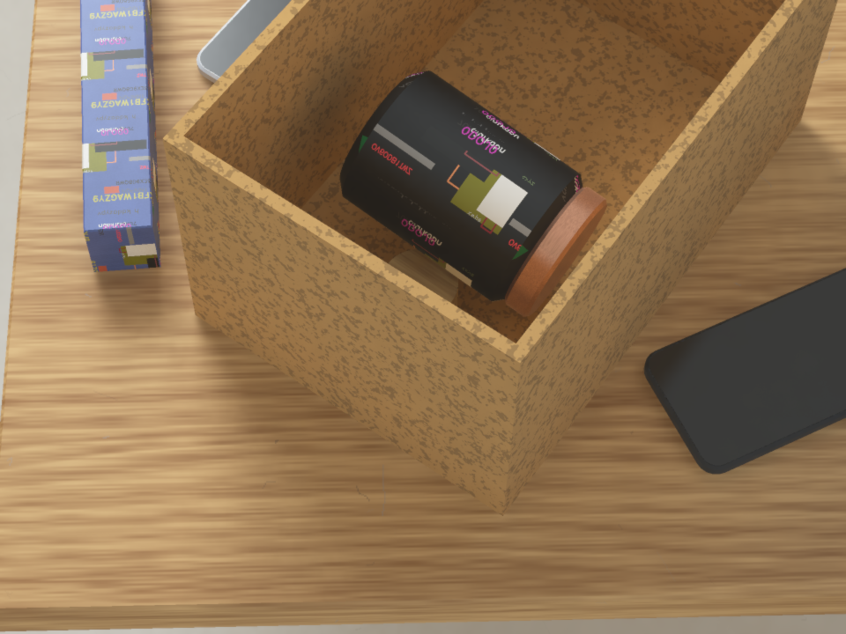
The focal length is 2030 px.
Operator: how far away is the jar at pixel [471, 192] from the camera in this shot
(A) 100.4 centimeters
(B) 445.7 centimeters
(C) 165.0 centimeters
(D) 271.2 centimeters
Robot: A
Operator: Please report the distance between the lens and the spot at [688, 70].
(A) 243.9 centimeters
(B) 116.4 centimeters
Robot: B
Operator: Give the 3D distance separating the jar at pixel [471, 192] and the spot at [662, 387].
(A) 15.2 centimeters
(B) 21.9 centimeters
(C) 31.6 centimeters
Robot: A
